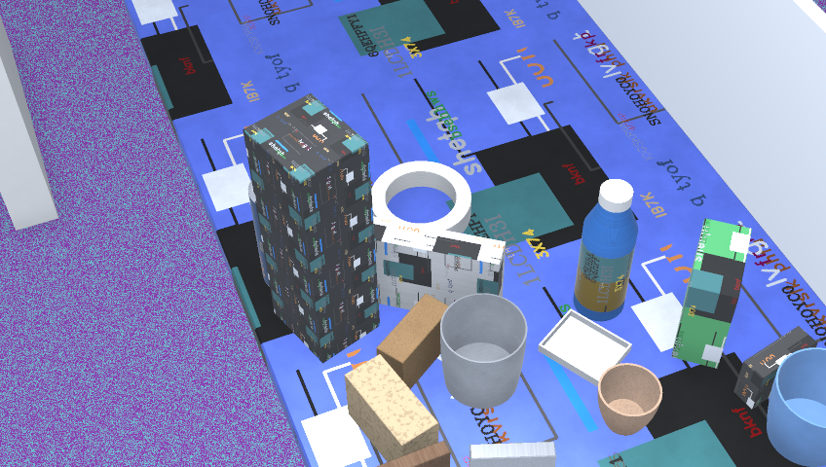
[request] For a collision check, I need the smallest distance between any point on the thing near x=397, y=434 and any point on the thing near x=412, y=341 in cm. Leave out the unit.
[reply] 0.8
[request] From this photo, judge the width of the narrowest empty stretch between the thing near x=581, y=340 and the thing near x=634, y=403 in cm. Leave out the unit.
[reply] 1.7
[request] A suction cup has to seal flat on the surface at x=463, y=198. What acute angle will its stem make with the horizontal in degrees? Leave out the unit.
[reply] 90
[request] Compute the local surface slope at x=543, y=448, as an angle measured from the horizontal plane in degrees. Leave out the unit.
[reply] 0
